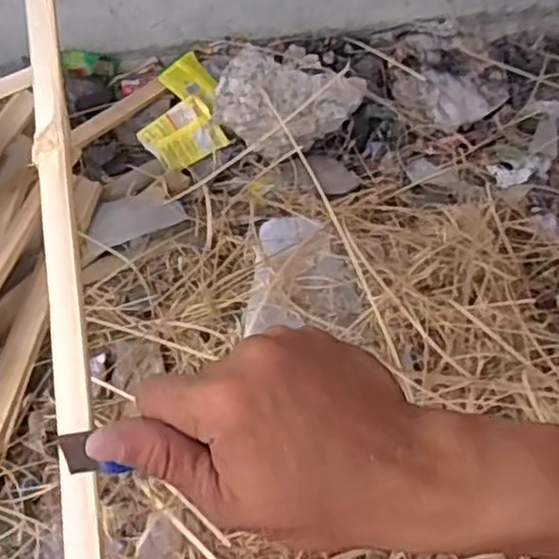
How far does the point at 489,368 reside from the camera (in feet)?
2.672

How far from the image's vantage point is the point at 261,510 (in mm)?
276

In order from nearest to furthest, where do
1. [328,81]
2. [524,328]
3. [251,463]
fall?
[251,463] < [524,328] < [328,81]

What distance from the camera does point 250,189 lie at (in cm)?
106.0

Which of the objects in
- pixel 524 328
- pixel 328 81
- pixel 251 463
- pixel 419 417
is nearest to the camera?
pixel 251 463

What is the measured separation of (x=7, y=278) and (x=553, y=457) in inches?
28.80

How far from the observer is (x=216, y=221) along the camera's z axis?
3.265 ft

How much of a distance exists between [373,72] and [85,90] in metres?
0.482

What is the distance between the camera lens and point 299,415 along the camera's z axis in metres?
0.280

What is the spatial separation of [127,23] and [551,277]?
748 millimetres

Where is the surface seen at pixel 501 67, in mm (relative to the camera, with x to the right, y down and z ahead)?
(382, -373, 1283)

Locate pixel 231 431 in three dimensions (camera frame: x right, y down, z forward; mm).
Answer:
(-20, 60, 276)

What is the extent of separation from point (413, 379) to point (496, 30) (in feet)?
2.648

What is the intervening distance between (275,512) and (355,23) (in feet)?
3.688

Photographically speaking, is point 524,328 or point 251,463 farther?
point 524,328

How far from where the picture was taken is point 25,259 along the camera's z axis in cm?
89.0

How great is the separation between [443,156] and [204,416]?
37.51 inches

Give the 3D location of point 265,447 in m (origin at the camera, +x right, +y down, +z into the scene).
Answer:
(-0.006, 0.065, 0.274)

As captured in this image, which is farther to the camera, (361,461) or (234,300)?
(234,300)

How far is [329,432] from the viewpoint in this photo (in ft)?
0.929

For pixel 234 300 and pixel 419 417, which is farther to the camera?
pixel 234 300

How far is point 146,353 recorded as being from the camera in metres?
0.871

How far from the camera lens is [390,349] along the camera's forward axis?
796 millimetres
